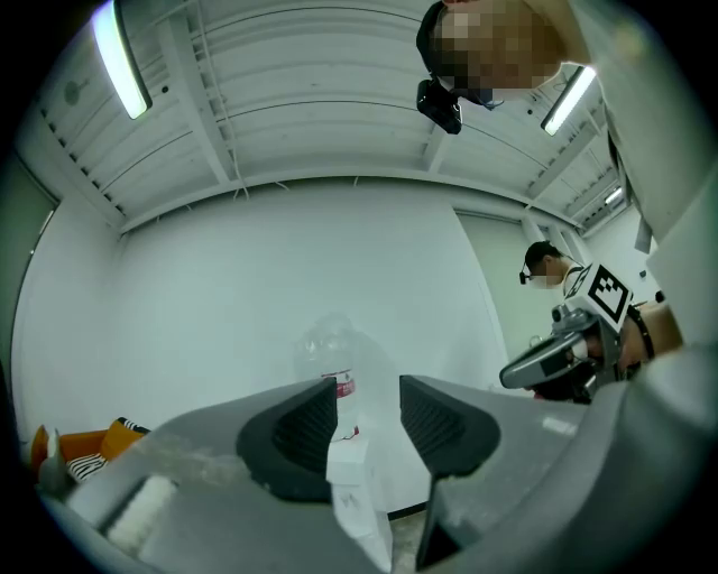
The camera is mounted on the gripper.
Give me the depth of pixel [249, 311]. 100.2cm
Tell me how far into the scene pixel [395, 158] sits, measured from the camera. 141.6cm
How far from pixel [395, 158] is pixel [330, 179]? 68.7cm
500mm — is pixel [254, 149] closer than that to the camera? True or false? false
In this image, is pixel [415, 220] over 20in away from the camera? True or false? true
